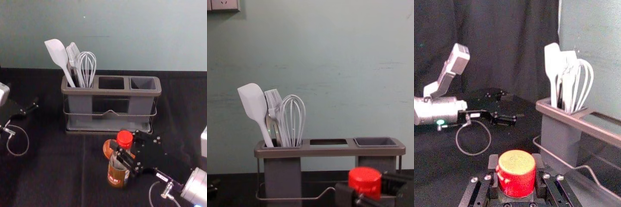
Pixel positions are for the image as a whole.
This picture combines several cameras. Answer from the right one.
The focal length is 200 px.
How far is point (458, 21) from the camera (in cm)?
79.5
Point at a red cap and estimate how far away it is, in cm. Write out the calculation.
Position in the image: (516, 173)
Opposite edges: (515, 150), (515, 197)
Apparent size = 197 - 150 = 47 px
Real size ≈ 2.7 cm
Distance from the camera = focal length × real size / apparent size = 200 × 2.7 / 47 = 11.5 cm
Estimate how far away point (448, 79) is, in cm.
36.7
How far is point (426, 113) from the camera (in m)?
0.391
